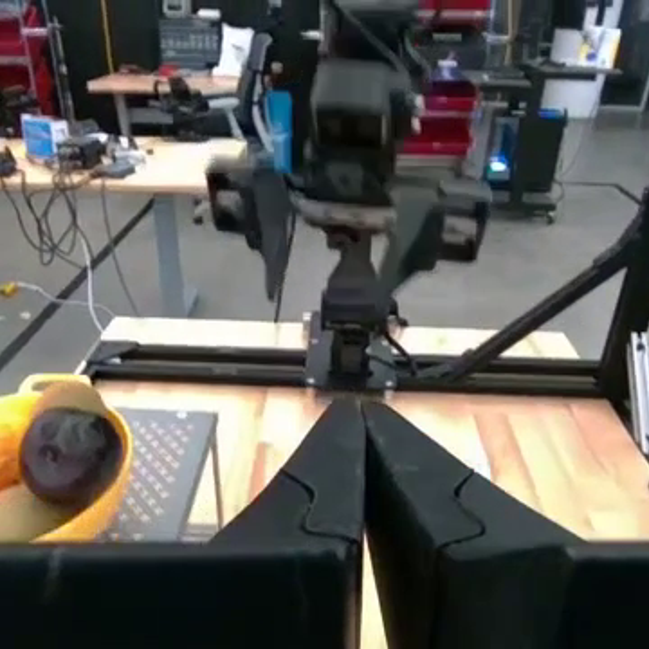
The width of the dark round fruit near 73,444 is 55 millimetres.
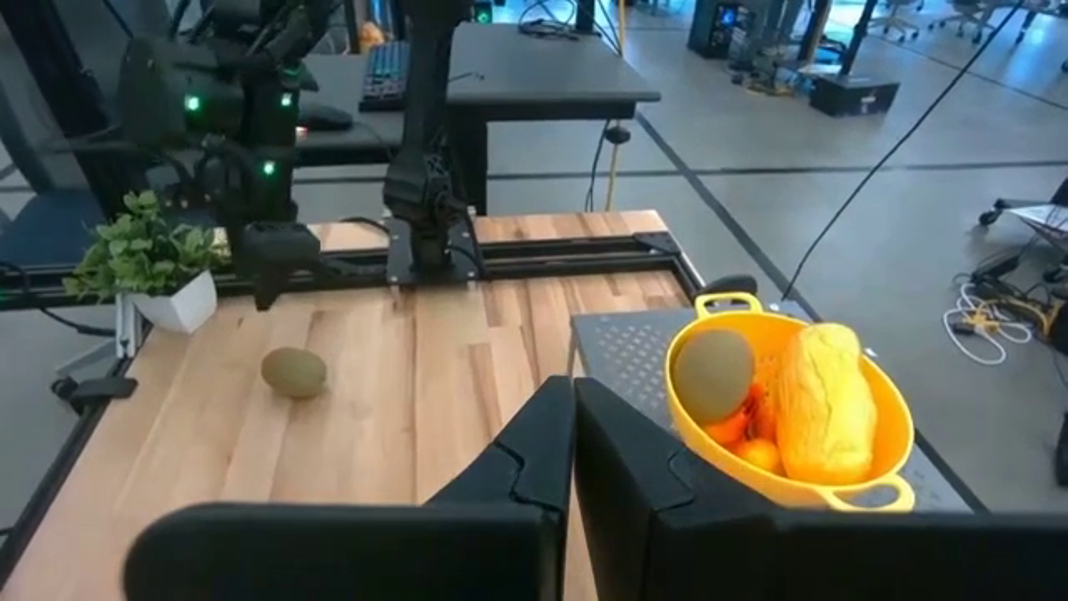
The width of the olive-brown fruit near 291,368 is 69 millimetres.
